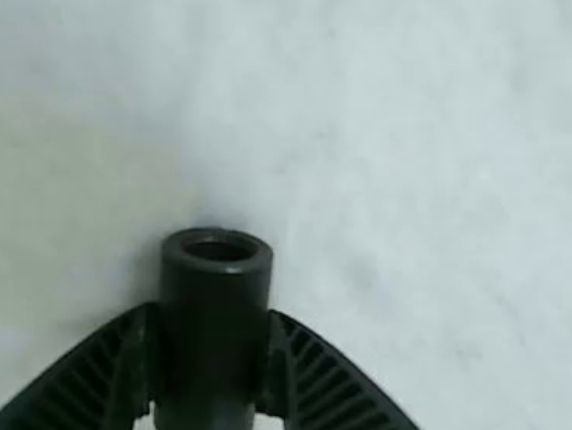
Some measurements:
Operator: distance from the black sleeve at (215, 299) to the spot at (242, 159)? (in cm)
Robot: 3.2 cm.
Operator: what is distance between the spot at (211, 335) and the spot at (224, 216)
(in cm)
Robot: 3.0 cm.
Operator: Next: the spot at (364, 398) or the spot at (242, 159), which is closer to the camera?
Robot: The spot at (364, 398).
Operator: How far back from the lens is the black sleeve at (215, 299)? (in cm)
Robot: 12.3 cm.
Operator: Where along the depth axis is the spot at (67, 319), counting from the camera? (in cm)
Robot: 14.9 cm.
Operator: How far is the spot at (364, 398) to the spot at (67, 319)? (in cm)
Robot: 7.3 cm.
